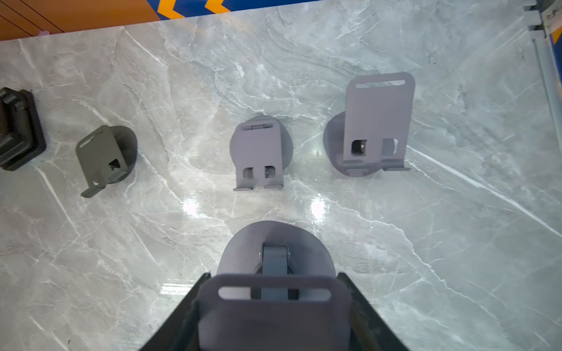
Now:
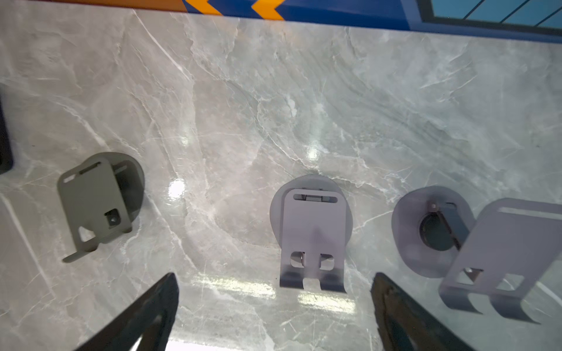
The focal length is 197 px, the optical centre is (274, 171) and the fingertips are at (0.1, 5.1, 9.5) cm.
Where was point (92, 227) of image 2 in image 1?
[101, 174]
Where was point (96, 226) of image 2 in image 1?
[103, 173]
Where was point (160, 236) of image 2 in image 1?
[151, 179]
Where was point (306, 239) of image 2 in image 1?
[253, 157]
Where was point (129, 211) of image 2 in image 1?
[127, 164]
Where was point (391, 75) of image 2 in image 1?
[313, 34]
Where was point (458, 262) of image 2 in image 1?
[346, 137]
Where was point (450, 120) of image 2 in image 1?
[361, 57]
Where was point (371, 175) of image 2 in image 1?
[304, 108]
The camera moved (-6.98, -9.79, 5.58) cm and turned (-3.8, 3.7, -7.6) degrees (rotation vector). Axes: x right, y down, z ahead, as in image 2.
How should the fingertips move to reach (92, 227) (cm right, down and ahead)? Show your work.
Match in image 1: (101, 174)
Lens distortion: small
With the camera's turn undone = (101, 174) rotated by (3.8, -3.7, 7.6) degrees = (78, 135)
Parallax in y = 135 - 227 = -92 px
Pixels from centre = 135 - 171 = -36 px
Depth = (focal length × move down - pixels from centre × move ahead) / parallax = (197 × (-9.79) - (-36) × 5.58) / (-92) = (-1928.63 - (-200.88)) / (-92) = -1727.75 / (-92) = 18.8 cm
Right of the camera ≈ -17.4 cm
Down from the camera ≈ 5.0 cm
From the fingertips = (right, down, depth) - fingertips = (-17.4, 5.0, 18.8) - (0.1, 5.1, 9.5) = (-17.5, -0.1, 9.3) cm
Between the fingers? no
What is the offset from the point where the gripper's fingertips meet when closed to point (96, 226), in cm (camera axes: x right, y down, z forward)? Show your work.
Match in image 1: (103, 173)
Lens distortion: small
With the camera's turn undone = (103, 173) rotated by (3.8, -3.7, 7.6) degrees = (81, 135)
Parallax in y = 135 - 226 = -91 px
Pixels from centre = 135 - 171 = -36 px
Depth = (focal length × move down - pixels from centre × move ahead) / parallax = (197 × (-9.79) - (-36) × 5.58) / (-91) = (-1928.63 - (-200.88)) / (-91) = -1727.75 / (-91) = 19.0 cm
Right of the camera ≈ -17.2 cm
Down from the camera ≈ 5.0 cm
From the fingertips = (right, down, depth) - fingertips = (-17.2, 5.0, 19.0) - (0.1, 5.1, 9.5) = (-17.3, -0.1, 9.5) cm
Between the fingers? no
